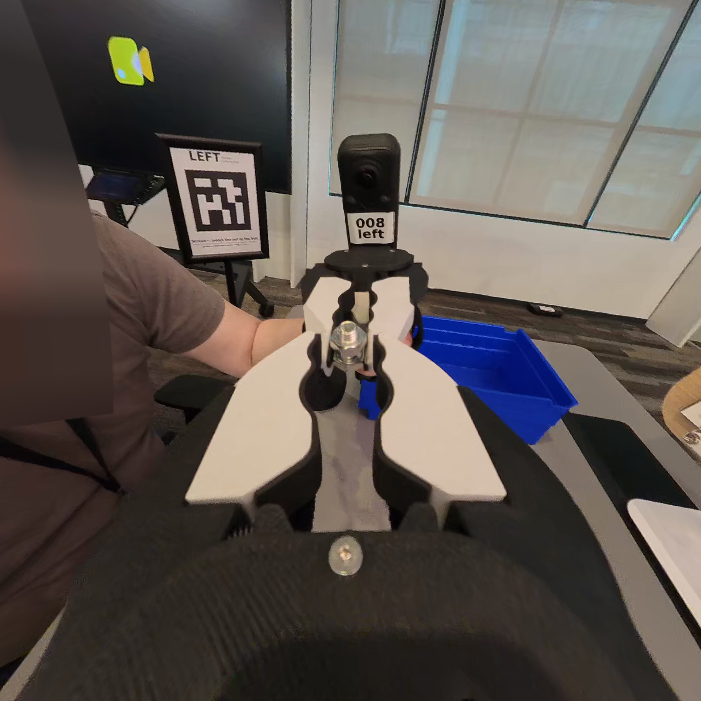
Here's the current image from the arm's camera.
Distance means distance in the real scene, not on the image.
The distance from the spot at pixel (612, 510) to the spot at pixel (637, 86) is 315 centimeters.
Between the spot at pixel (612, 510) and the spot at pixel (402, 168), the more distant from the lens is the spot at pixel (402, 168).
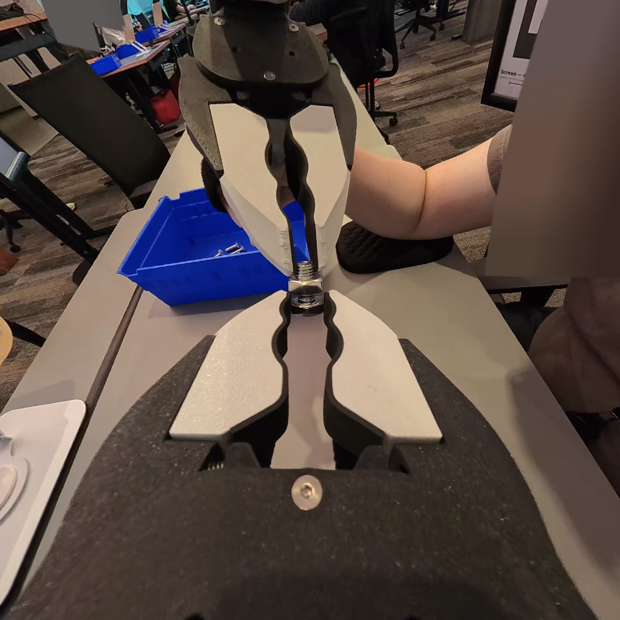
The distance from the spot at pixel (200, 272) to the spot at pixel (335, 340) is 34 centimeters.
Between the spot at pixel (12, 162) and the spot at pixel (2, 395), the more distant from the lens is the spot at pixel (2, 395).
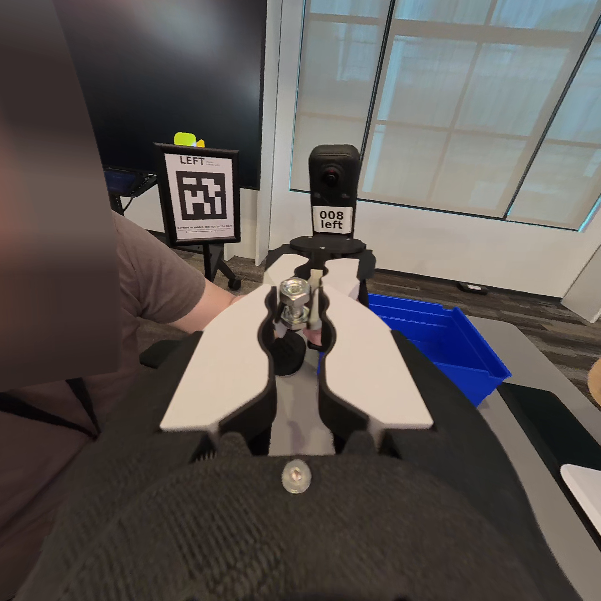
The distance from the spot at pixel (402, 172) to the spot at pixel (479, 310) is 156 centimeters.
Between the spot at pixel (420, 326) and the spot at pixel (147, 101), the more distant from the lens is the spot at pixel (147, 101).
